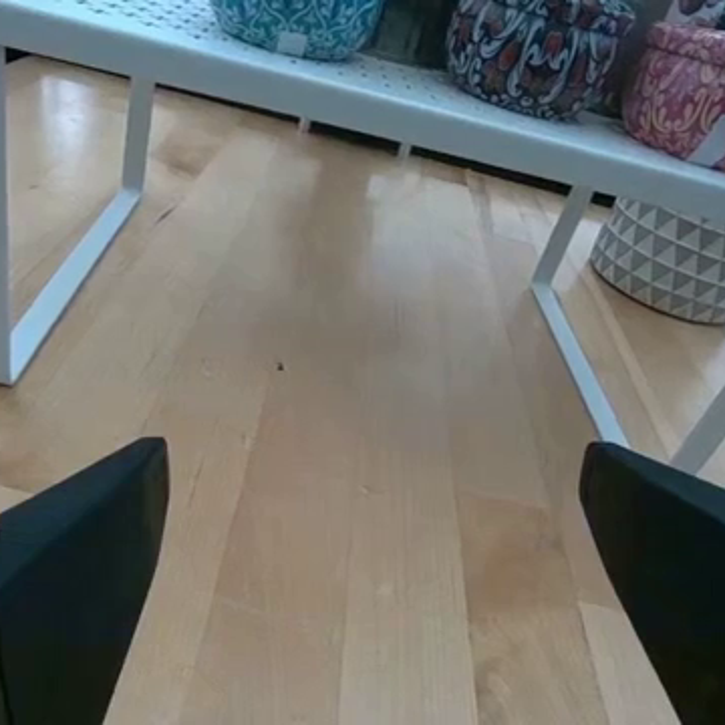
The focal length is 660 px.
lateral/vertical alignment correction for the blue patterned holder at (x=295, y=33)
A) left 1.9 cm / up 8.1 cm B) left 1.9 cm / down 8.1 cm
A
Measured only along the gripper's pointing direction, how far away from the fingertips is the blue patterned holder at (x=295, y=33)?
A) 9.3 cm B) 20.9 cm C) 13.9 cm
C
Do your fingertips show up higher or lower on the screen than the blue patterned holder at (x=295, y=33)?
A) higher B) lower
B
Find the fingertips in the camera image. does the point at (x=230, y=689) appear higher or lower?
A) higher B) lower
B
